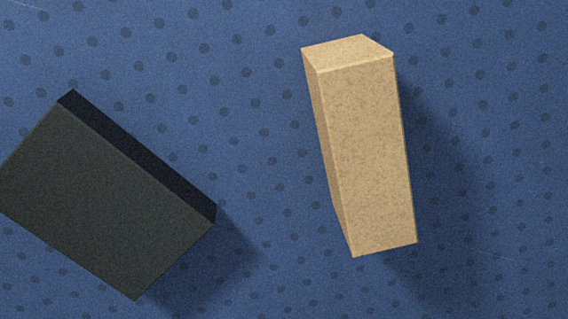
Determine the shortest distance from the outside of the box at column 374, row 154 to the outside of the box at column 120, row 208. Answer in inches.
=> 2.0 inches
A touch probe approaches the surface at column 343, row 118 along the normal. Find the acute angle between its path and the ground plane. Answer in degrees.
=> 90 deg
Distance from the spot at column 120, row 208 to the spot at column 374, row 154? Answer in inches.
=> 4.0 inches
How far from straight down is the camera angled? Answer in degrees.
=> 23 deg
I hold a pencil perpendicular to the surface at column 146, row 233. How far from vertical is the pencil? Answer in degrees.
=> 0 deg
